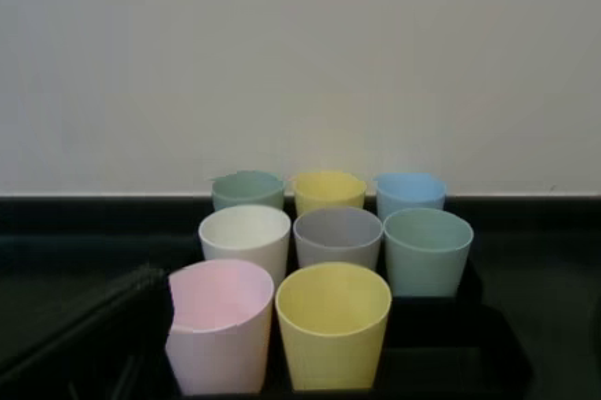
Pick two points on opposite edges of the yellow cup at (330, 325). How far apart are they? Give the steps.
Physical size ~ 6.3 cm
Edge pixels: (281, 327), (385, 324)
Apparent size = sqrt((385 - 281)**2 + (327 - 324)**2) = 104 px
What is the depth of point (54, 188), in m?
0.50
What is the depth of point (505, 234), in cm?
54.2
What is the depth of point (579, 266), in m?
0.49
